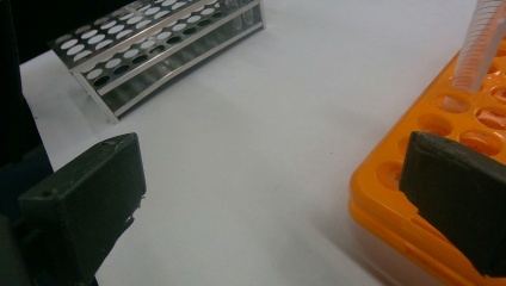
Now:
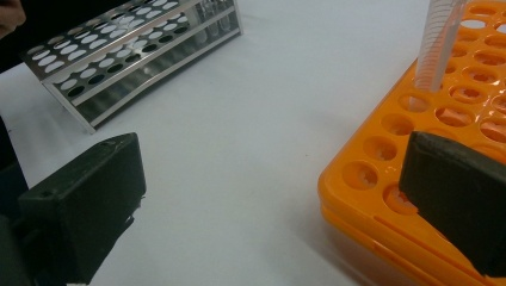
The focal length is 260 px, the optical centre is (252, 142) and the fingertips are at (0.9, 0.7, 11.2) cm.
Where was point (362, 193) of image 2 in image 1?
[398, 194]
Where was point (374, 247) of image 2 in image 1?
[406, 249]
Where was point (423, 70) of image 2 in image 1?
[462, 70]
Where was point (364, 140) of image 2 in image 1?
[399, 139]
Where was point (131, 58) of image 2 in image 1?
[155, 50]
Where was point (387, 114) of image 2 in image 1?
[423, 114]
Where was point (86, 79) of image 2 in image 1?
[111, 69]
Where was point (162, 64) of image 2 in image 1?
[184, 57]
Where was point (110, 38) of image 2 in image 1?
[136, 29]
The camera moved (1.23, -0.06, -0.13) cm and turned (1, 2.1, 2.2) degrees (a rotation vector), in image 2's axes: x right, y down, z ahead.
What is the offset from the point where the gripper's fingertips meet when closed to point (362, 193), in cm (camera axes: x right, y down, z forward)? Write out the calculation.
Match in image 1: (398, 194)
Lens distortion: small
With the camera's turn undone = (398, 194) rotated by (-1, -2.1, -2.2) degrees = (388, 192)
Parallax in x = 388 - 362 = 26 px
Pixels from centre = 388 - 252 = 136 px
Depth = (focal length · move right - pixels from centre · move ahead) / parallax = (260 · 1.23 - 136 · (-0.13)) / 26 = (319.8 - (-17.68)) / 26 = 337.48 / 26 = 13.0 cm
Right of the camera = (x - centre x) · depth / focal length = (362 - 252) · 13.0 / 260 = 5.5 cm
Down from the camera = (y - centre y) · depth / focal length = (193 - 142) · 13.0 / 260 = 2.5 cm
Offset = (right, down, depth) - fingertips = (5.5, 2.5, 13.0) - (0.9, 0.7, 11.2) = (4.6, 1.8, 1.8) cm
Would the fingertips close on that exact spot? no
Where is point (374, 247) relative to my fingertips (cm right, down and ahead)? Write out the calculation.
Match in image 1: (406, 249)
Lens distortion: small
With the camera's turn undone = (406, 249) rotated by (-1, -2.1, -2.2) degrees = (398, 246)
Parallax in x = 398 - 374 = 24 px
Pixels from centre = 398 - 252 = 146 px
Depth = (focal length · move right - pixels from centre · move ahead) / parallax = (260 · 1.23 - 146 · (-0.13)) / 24 = (319.8 - (-18.98)) / 24 = 338.78 / 24 = 14.1 cm
Right of the camera = (x - centre x) · depth / focal length = (374 - 252) · 14.1 / 260 = 6.6 cm
Down from the camera = (y - centre y) · depth / focal length = (247 - 142) · 14.1 / 260 = 5.7 cm
Offset = (right, down, depth) - fingertips = (6.6, 5.7, 14.1) - (0.9, 0.7, 11.2) = (5.7, 5.0, 2.9) cm
Would the fingertips close on that exact spot? no
